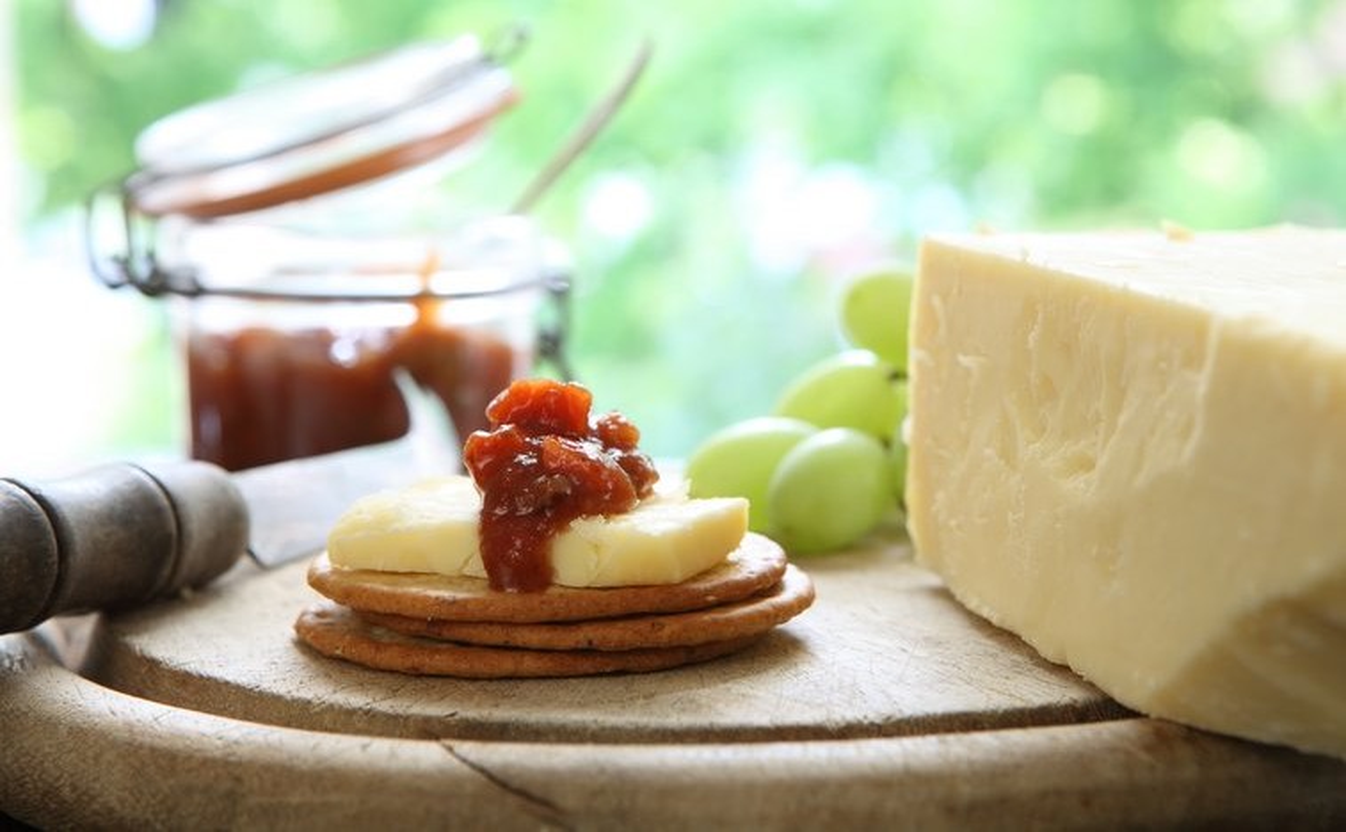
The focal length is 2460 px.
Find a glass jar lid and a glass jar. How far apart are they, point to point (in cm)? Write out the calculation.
Glass jar lid: at (320, 132), depth: about 51.2 cm
Glass jar: at (333, 256), depth: about 51.3 cm
Offset across the image: about 2.6 cm
Depth offset = 51.3 - 51.2 = 0.1 cm
Total distance = sqrt(offset across the image^2 + depth offset^2) = sqrt(2.6^2 + 0.1^2) = 2.6 cm
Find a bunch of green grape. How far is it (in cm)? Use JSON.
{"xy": [825, 434], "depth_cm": 47.1}
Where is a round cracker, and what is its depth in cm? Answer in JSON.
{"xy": [550, 601], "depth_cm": 38.3}
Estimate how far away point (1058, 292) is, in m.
0.392
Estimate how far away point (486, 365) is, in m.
0.524
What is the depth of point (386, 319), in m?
0.514
